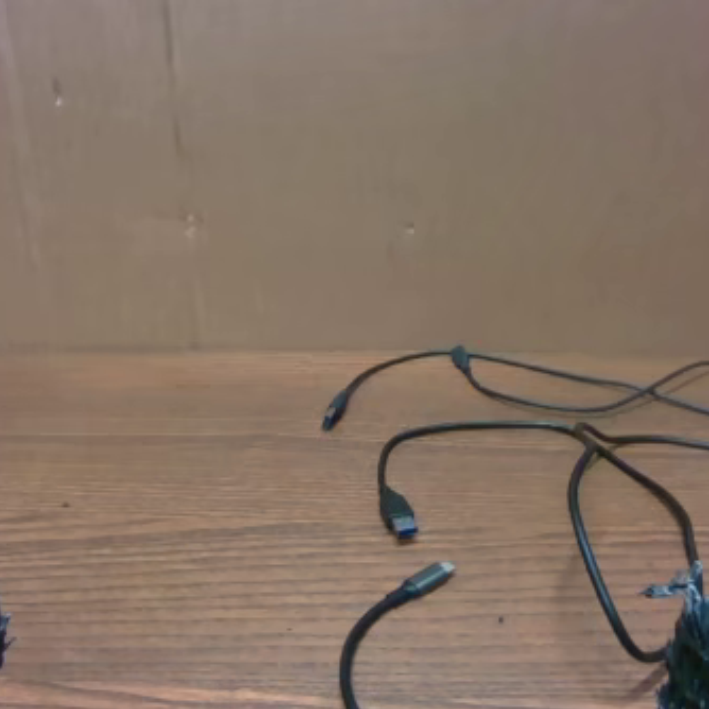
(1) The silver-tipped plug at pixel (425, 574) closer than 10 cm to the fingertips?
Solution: Nope
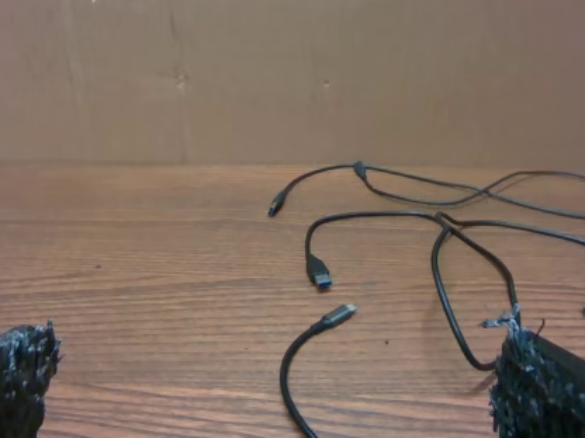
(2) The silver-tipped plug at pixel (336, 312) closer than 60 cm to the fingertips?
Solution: Yep
